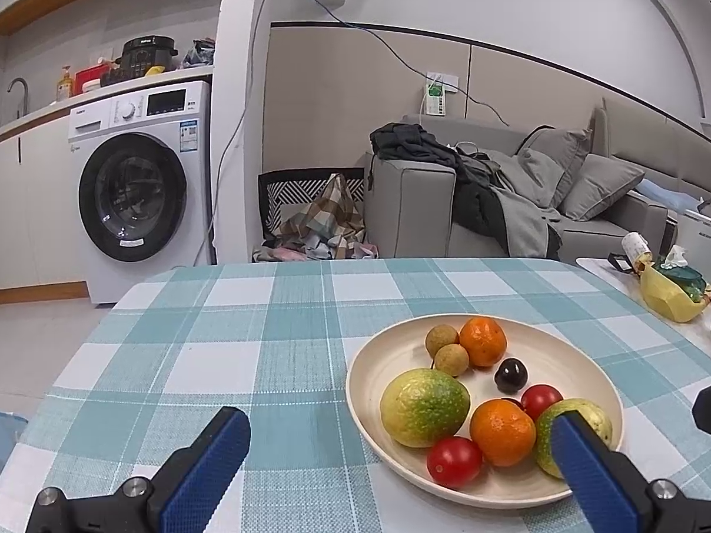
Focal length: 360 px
If a waterline drawn on the image rose steadily from its bottom edge, which of the dark plum near (511, 375) or the cherry tomato near (454, 462) would it reach last?

The dark plum.

If the cherry tomato near (454, 462) and the dark plum near (511, 375) were lined up directly in front of the lens without changing how far each is from it, which would be at least partly hidden, the cherry tomato near (454, 462) or the dark plum near (511, 375)?

The dark plum.

